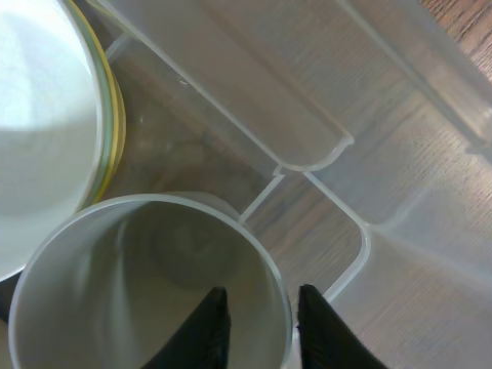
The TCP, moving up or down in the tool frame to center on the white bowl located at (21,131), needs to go 0.03 m up.
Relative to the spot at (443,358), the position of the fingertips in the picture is higher.
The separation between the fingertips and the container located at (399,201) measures 0.13 m.
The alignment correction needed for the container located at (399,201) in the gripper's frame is 0.08 m right and 0.02 m down.
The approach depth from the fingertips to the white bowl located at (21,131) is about 0.07 m.
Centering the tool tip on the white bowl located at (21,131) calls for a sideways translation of 0.11 m left.
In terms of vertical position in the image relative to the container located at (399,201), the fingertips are further down.
